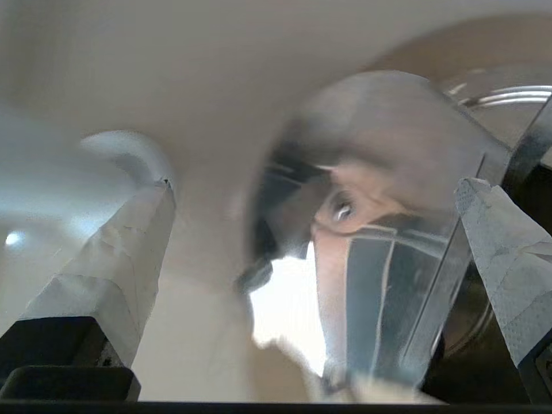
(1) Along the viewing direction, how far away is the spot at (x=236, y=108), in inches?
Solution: Roughly 8.3 in from the viewpoint.
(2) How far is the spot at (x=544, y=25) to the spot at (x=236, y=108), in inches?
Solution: roughly 6.9 in
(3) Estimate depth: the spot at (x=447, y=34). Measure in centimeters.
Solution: The depth is 20.2 cm.
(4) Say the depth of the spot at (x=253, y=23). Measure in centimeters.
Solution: 21.3 cm, roughly.
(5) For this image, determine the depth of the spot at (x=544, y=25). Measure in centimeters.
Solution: Maybe 20.0 cm.
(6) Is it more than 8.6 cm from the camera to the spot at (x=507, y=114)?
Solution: Yes.
